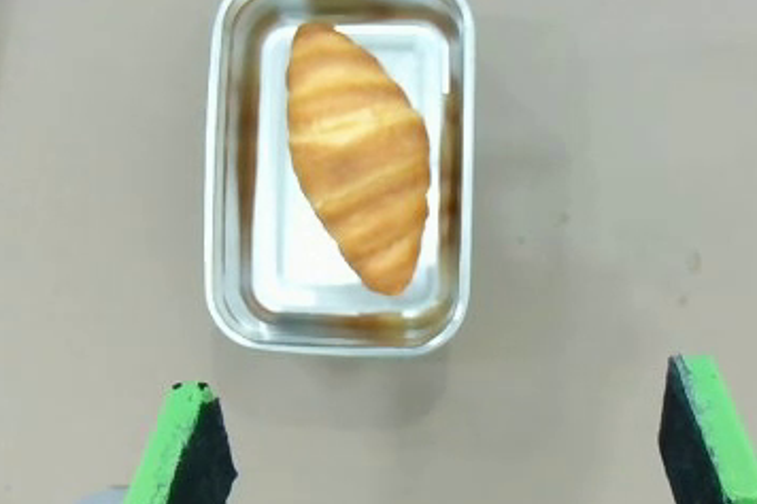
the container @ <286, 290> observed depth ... 41.6cm
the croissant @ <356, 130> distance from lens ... 36.6cm
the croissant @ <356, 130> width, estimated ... 6.6cm
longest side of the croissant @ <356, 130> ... 12.6cm
